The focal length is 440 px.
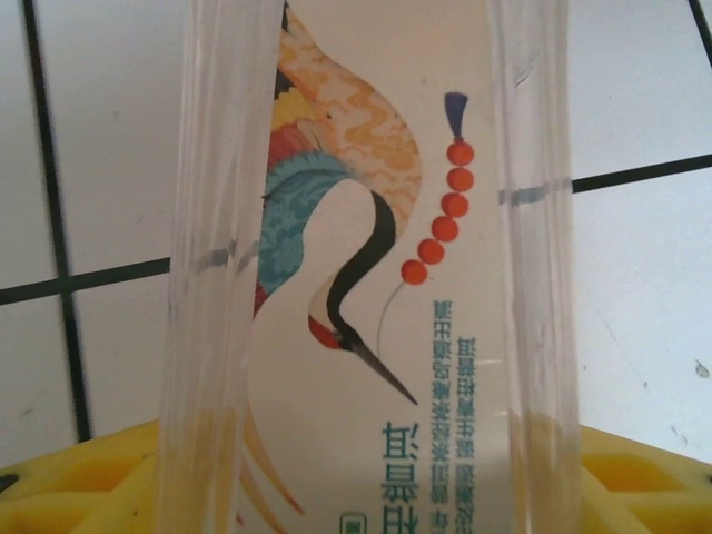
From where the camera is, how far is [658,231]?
127 millimetres

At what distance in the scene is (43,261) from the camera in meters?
0.111

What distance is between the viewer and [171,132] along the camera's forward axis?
11.9 centimetres

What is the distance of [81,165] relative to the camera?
4.54 inches

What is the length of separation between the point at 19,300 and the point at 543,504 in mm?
123

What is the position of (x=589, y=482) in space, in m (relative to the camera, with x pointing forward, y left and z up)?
(0.062, -0.034, -0.030)

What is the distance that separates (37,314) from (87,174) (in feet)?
0.124

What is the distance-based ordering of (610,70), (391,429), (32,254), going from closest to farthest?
1. (391,429)
2. (32,254)
3. (610,70)

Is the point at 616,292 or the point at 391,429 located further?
the point at 616,292

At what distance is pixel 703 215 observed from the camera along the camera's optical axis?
12.9 centimetres

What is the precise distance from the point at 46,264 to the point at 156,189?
3.3cm

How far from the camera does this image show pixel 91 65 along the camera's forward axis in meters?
0.120

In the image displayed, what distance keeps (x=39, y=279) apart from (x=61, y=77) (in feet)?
0.182

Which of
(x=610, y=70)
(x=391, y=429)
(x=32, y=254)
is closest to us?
(x=391, y=429)

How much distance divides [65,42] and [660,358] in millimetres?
186

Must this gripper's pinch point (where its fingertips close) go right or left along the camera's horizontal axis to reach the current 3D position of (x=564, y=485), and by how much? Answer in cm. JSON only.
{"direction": "right", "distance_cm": 3.0}

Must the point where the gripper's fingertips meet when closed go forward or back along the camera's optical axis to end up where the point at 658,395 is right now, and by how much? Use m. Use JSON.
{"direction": "forward", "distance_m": 0.025}

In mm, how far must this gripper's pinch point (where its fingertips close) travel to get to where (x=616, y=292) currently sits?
83

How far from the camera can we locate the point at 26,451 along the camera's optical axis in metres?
0.104

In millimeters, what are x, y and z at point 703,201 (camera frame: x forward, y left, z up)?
(129, -104, 20)

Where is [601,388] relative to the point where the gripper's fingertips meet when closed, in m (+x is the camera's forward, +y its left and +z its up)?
(0.024, -0.065, 0.002)

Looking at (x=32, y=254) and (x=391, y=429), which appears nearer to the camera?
(x=391, y=429)

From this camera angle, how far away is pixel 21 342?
108 millimetres

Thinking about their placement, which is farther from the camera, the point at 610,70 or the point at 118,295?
the point at 610,70

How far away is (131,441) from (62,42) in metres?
0.111

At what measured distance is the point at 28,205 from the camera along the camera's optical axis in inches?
4.43

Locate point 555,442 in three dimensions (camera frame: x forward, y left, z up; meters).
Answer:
(0.072, -0.033, -0.029)
